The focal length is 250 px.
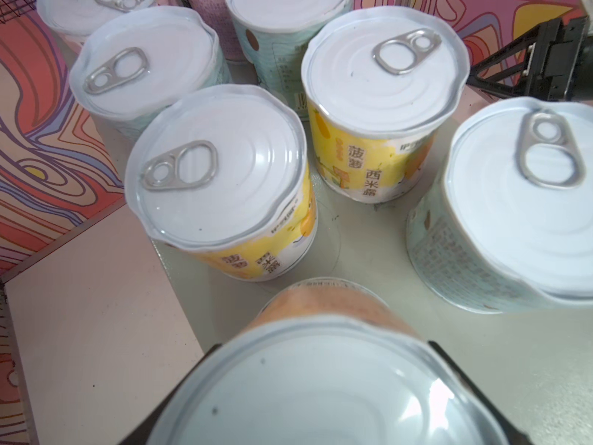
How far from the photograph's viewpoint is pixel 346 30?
4.81 inches

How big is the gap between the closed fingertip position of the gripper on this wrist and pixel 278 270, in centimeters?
5.5

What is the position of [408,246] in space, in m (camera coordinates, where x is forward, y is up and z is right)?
(0.137, -0.013, 0.065)

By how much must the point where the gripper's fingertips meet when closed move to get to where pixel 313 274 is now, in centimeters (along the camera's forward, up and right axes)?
(5.1, 2.1, 0.2)

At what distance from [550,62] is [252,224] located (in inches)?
12.63

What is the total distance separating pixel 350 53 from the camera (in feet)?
0.382

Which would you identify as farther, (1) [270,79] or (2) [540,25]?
(2) [540,25]

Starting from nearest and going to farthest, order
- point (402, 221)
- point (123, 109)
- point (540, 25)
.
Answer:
point (123, 109) → point (402, 221) → point (540, 25)

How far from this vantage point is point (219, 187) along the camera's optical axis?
0.339ft

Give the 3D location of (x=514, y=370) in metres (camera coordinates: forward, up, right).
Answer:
(0.113, -0.068, 0.108)

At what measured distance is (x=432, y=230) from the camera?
0.102 m

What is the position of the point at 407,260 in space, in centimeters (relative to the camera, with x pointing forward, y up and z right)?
(13.9, -2.0, 6.5)

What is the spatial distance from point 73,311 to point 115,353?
131 millimetres

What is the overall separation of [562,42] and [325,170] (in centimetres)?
27.0

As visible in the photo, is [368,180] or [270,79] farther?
[270,79]

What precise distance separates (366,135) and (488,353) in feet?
0.388

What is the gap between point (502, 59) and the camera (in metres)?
0.250

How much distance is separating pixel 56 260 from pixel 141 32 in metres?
0.656

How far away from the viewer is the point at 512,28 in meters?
0.490

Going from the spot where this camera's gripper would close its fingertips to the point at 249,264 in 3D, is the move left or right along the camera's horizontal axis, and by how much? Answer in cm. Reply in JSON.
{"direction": "left", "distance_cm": 2.9}

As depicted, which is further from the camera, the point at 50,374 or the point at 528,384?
the point at 50,374

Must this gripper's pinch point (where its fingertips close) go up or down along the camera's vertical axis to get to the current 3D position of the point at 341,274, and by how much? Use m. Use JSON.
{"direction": "up", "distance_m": 0.021}

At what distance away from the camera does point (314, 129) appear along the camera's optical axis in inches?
4.97

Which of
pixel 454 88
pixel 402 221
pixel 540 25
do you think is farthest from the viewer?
pixel 540 25

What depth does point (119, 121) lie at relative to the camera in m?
0.123

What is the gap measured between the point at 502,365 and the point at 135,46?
0.795 ft

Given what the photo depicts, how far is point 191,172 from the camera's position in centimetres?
10.8
